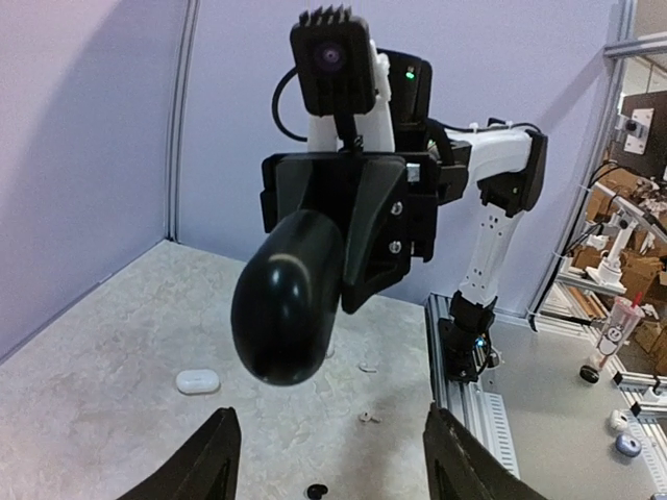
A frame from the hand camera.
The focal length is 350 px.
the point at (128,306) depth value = 62.2 centimeters
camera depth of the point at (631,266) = 282.5 centimeters
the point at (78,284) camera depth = 60.9 centimeters
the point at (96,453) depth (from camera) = 33.7 centimeters
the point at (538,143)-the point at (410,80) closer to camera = the point at (410,80)
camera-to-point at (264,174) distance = 20.7 centimeters
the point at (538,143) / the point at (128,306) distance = 76.0 centimeters
